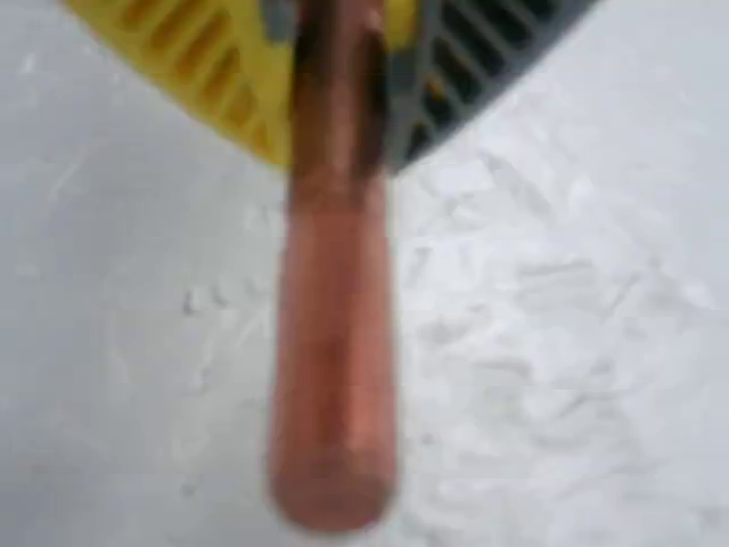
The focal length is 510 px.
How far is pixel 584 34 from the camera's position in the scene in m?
0.144

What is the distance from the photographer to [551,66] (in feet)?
0.485

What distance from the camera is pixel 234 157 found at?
0.518 ft

